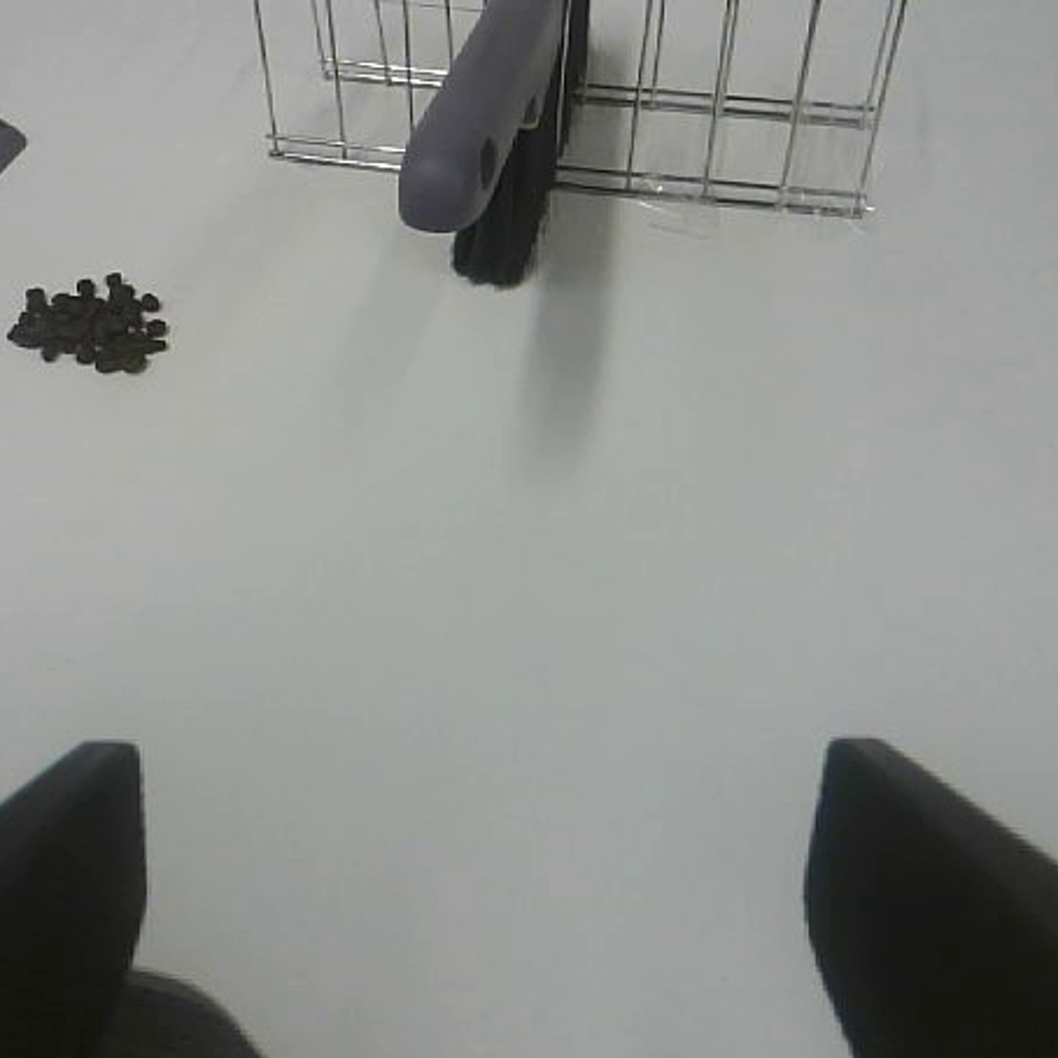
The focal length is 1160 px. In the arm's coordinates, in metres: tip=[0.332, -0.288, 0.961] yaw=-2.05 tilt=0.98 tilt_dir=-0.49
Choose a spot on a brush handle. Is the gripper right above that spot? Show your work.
Brush handle: pixel (492, 92)
Where the gripper would land: below the image
Offset right in the image ≈ 0.013 m
Offset up in the image ≈ 0.288 m
Image right, in the arm's axes = (cos(yaw), sin(yaw)) = (cos(-2.05), sin(-2.05)) = (-0.461, -0.887)
Image up, in the arm's axes = (-sin(yaw), cos(yaw)) = (0.887, -0.461)
Move = offset right × image right + offset up × image up = 0.013 × (-0.461, -0.887) + 0.288 × (0.887, -0.461) = (0.249, -0.144) m
Target = tip + move = (0.332, -0.288) + (0.249, -0.144) = (0.581, -0.432) m
Length of the move = √(0.249² + (-0.144)²) = 0.288 m
Lined up (within 0.02 m)? 0.288 ≥ 0.02, so no
